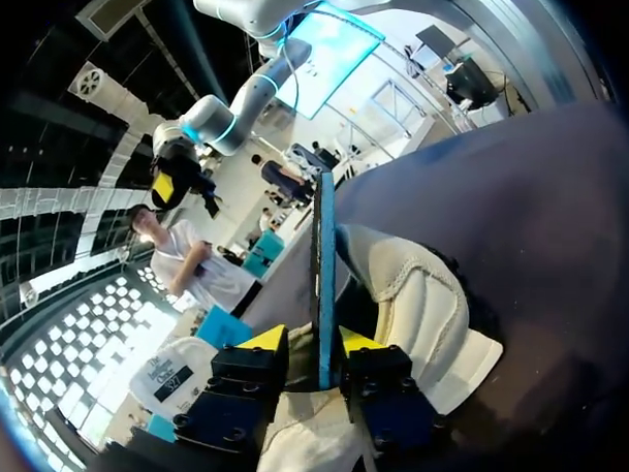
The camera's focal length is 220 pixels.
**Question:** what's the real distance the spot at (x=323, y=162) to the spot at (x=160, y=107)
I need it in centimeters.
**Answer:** 406

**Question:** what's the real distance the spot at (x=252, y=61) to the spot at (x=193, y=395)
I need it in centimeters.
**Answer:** 642

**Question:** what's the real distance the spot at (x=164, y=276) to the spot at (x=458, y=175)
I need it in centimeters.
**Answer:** 141

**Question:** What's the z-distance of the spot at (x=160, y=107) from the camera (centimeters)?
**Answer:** 344

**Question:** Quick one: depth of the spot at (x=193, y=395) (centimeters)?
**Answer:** 10

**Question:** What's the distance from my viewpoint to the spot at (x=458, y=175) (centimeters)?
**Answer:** 24

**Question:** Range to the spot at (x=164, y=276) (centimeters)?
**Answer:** 107

